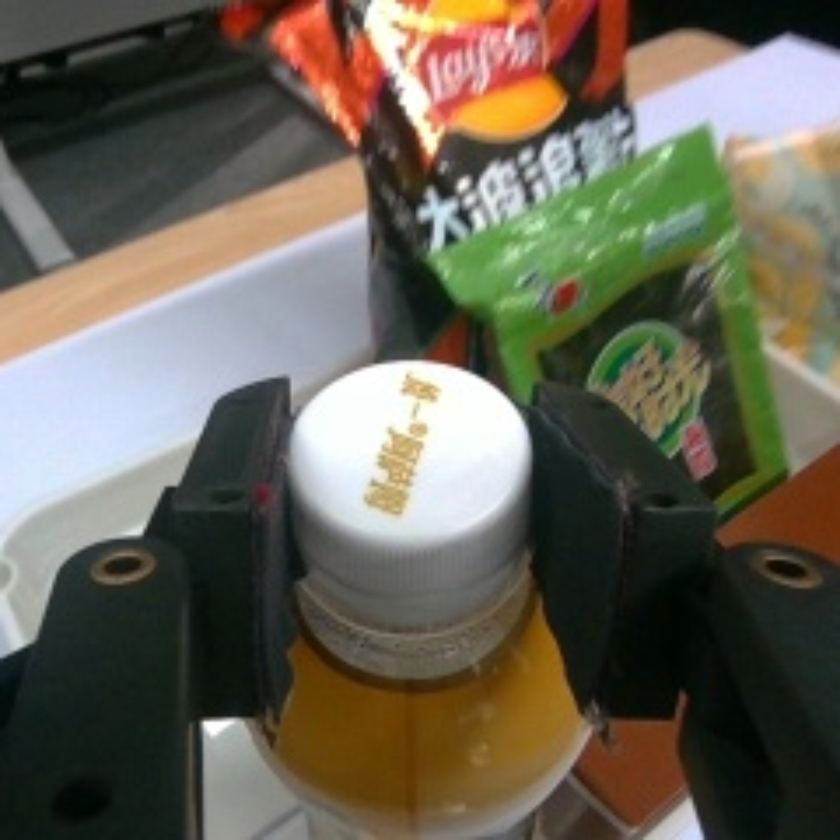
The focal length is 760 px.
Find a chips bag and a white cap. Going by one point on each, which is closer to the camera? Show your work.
Chips bag: at (603, 285), depth ≈ 24.6 cm
White cap: at (407, 449), depth ≈ 9.4 cm
Depths: 9.4 < 24.6
Answer: white cap
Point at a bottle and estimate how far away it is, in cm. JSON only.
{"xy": [425, 743], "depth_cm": 9.9}
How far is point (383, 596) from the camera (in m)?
0.090
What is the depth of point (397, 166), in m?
0.246
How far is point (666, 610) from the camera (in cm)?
7.5
